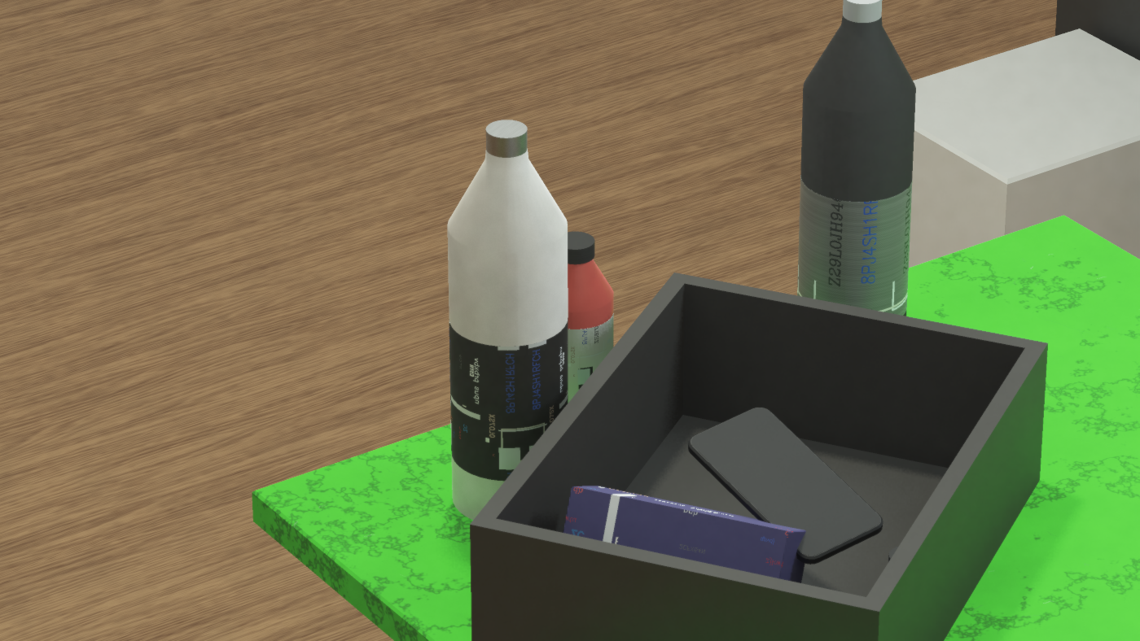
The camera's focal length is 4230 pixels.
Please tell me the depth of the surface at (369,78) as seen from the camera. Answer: Depth: 5.28 meters.
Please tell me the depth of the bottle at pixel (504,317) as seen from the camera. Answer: Depth: 3.09 meters.
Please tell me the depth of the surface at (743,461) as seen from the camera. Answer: Depth: 3.06 meters.
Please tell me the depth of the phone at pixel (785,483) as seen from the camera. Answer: Depth: 3.04 meters.
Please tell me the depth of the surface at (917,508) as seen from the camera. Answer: Depth: 3.19 meters.
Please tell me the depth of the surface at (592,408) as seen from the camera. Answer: Depth: 3.10 meters.
